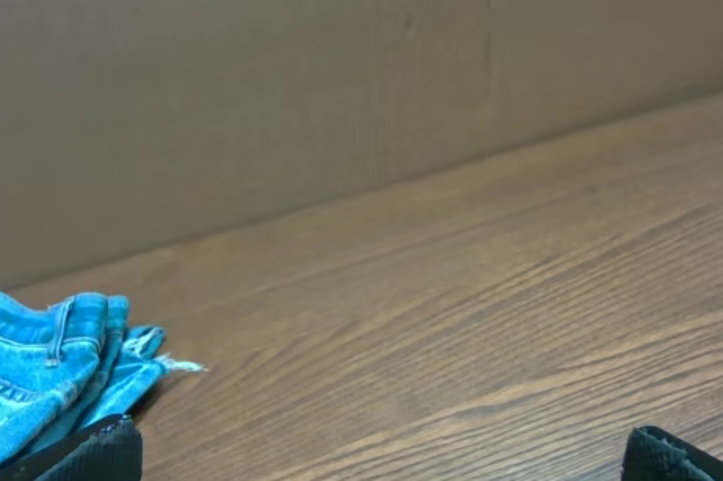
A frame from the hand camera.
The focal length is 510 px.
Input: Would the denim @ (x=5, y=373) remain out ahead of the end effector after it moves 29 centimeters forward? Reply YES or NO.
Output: NO
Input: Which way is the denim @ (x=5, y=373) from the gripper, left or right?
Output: left
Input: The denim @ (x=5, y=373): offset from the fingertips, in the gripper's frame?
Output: left by 25.9 centimeters, down by 14.5 centimeters, forward by 20.5 centimeters
